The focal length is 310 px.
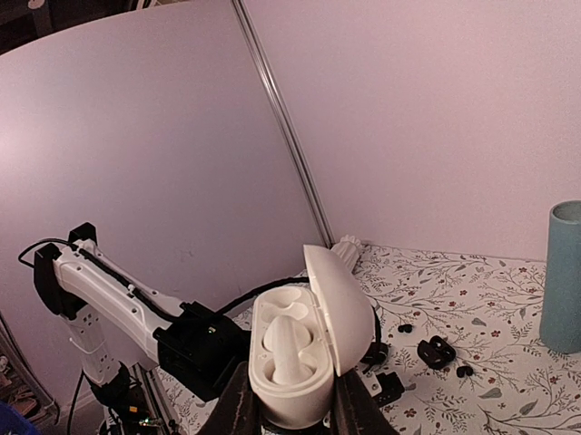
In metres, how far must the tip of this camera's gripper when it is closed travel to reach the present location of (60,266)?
0.352

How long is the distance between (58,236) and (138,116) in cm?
37.3

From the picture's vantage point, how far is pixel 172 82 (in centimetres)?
77.2

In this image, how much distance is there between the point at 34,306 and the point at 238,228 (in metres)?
0.625

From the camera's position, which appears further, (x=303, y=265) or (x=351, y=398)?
(x=303, y=265)

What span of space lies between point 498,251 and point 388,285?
27.5cm

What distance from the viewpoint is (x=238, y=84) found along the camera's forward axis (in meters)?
0.891

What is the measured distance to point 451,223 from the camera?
675 millimetres

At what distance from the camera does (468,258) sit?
64.7 centimetres

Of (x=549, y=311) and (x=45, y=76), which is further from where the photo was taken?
(x=45, y=76)

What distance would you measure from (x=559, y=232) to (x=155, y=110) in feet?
2.940

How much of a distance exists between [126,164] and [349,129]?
597 millimetres

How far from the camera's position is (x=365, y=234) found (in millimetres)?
935

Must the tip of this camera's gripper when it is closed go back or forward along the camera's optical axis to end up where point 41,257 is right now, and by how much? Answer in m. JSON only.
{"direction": "forward", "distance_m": 0.205}

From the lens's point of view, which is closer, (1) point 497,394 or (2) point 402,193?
(1) point 497,394

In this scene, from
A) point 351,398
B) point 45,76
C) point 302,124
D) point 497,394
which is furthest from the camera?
point 302,124

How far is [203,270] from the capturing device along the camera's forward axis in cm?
84.2

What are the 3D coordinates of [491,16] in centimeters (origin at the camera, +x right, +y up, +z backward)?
(36.2, 36.0, -39.9)

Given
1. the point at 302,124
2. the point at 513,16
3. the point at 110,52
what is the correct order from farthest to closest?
1. the point at 302,124
2. the point at 110,52
3. the point at 513,16

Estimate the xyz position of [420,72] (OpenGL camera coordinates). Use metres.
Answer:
(0.275, 0.305, -0.575)

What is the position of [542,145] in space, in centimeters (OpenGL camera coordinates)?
(46.3, 13.0, -43.3)

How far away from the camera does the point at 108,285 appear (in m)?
0.298

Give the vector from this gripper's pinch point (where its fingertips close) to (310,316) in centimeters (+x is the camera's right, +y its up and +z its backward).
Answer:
(0.5, 1.9, -0.4)

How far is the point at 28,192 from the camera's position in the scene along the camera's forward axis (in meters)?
0.567

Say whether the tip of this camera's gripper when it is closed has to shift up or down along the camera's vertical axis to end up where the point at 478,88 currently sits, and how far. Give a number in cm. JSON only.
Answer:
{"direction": "up", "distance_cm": 30.0}

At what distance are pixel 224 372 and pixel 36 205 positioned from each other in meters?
0.662

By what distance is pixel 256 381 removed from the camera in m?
0.072
